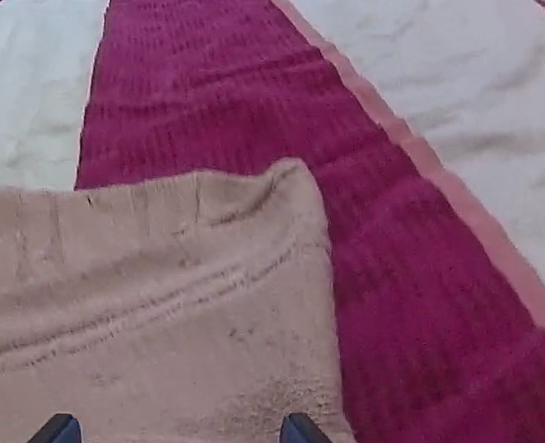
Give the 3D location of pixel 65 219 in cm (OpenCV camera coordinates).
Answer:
(-10.7, -0.2, 30.8)

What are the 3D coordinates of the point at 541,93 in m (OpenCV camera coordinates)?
(0.159, -0.077, 0.331)

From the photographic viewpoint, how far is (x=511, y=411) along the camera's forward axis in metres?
0.15

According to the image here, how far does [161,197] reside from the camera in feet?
1.00

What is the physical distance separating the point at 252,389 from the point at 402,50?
0.31m

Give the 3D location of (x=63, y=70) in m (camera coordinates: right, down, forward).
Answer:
(-0.191, -0.146, 0.543)

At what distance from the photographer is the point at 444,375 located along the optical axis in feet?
0.56

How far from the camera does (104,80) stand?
488 mm

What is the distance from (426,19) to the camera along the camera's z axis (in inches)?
18.40

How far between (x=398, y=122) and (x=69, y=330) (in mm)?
205

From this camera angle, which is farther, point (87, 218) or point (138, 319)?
point (87, 218)

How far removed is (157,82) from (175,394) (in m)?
0.34

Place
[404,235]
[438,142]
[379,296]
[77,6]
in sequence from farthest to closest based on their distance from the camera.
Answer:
[77,6], [438,142], [404,235], [379,296]

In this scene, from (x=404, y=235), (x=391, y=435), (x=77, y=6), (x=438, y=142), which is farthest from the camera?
(x=77, y=6)

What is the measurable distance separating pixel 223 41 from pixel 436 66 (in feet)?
0.66

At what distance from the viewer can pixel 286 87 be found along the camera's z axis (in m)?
0.39

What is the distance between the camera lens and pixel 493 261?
0.713 feet

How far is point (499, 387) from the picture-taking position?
0.16m

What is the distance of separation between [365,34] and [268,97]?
0.421 feet

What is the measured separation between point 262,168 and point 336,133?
0.148 feet

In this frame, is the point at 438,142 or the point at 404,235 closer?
the point at 404,235

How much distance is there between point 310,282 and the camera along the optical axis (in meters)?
0.21

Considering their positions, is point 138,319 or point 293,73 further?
point 293,73
